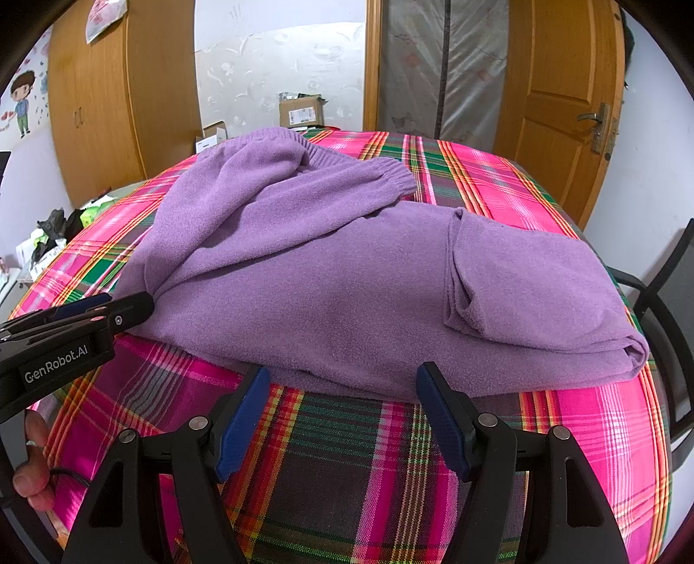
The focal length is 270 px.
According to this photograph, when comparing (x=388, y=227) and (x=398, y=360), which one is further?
(x=388, y=227)

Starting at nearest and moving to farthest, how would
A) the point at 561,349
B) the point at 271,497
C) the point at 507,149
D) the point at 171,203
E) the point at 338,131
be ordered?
the point at 271,497 → the point at 561,349 → the point at 171,203 → the point at 338,131 → the point at 507,149

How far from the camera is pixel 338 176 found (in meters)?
0.215

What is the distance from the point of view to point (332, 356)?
12.4cm

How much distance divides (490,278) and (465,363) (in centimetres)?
5.6

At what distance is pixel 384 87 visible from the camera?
3.897ft

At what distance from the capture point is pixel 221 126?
3.811ft

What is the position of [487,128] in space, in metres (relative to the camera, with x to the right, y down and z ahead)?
(0.895, -1.071, 1.271)

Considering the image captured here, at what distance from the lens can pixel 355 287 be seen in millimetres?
147

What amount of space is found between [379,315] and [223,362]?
0.085 m

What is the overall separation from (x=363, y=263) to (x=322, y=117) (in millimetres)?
1309

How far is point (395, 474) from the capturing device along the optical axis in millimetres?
93

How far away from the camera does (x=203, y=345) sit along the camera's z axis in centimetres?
12.5

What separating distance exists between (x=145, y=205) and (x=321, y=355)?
1.200 ft

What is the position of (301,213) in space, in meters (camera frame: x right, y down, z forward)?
(-0.033, -0.064, 0.192)

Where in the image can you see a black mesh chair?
(668, 303)

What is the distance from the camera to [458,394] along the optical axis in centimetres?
8.7

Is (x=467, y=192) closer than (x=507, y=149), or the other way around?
(x=467, y=192)
